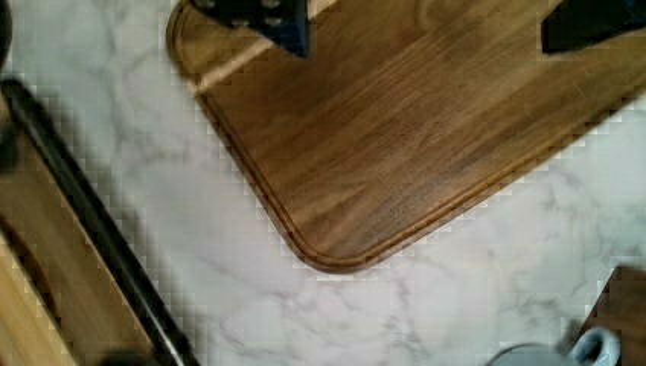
Could you work out the distance between the surface at x=561, y=342 and the surface at x=297, y=226? Tell me briefly.
Approximately 25.6 cm.
The surface at x=561, y=342 — depth? Tell me briefly.
The surface at x=561, y=342 sits about 41.9 cm away.
Can you tell how far the surface at x=58, y=83 is from the camera? Tell me briefly.
Maybe 46.6 cm.
Quick sanity check: the surface at x=217, y=157 more than 67 cm out from the camera? True or false?
False
What is the Euclidean distance between the surface at x=559, y=151 and the surface at x=217, y=157? Tell me briefly.
About 31.4 cm.
